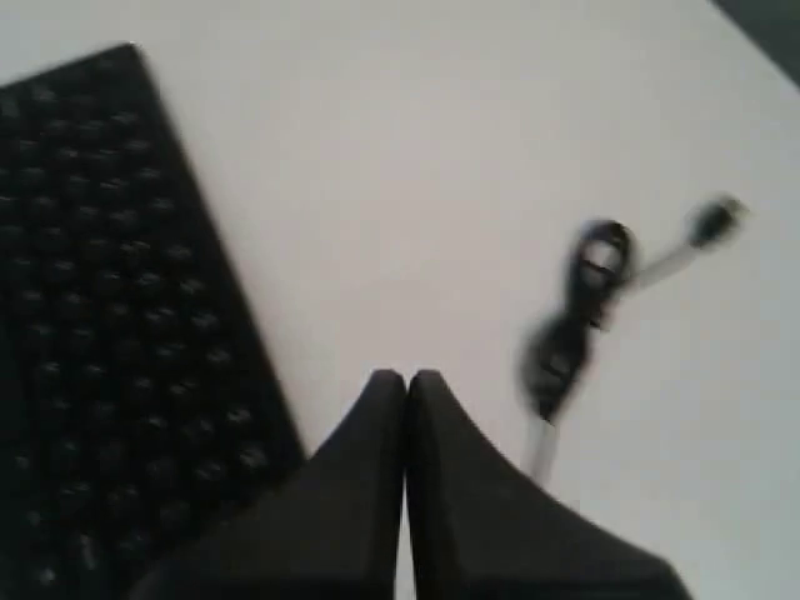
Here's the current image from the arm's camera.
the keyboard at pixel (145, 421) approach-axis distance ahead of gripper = 5.4 inches.
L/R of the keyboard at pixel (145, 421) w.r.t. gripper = Left.
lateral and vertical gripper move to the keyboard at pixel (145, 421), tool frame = Left 4.4 inches, then down 3.3 inches.
